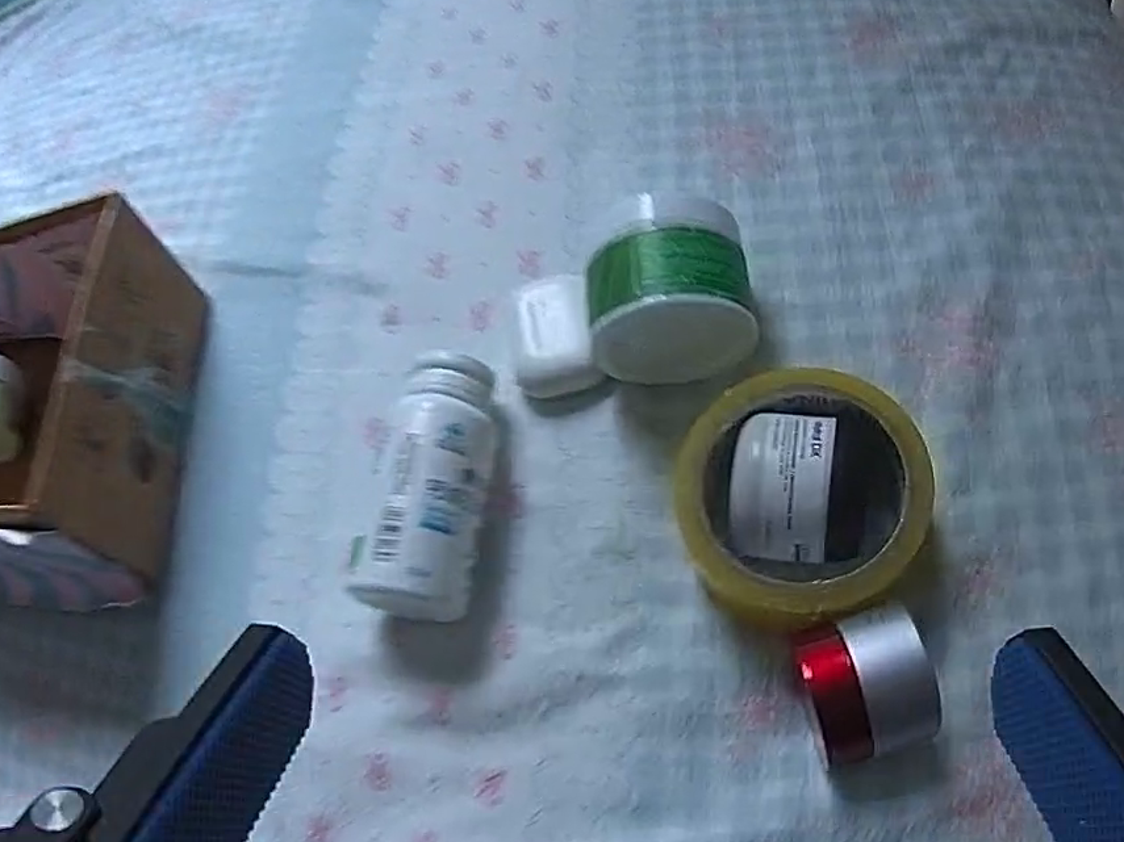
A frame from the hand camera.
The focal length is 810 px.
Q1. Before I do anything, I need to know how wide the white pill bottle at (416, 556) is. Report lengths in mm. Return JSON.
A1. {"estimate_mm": 41}

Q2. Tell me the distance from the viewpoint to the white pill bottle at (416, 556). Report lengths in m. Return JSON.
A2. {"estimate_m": 0.28}

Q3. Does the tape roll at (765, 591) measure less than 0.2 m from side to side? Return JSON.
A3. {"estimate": true}

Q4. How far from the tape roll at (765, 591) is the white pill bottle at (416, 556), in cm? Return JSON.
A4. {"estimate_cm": 12}

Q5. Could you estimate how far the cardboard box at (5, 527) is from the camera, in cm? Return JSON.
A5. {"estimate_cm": 25}

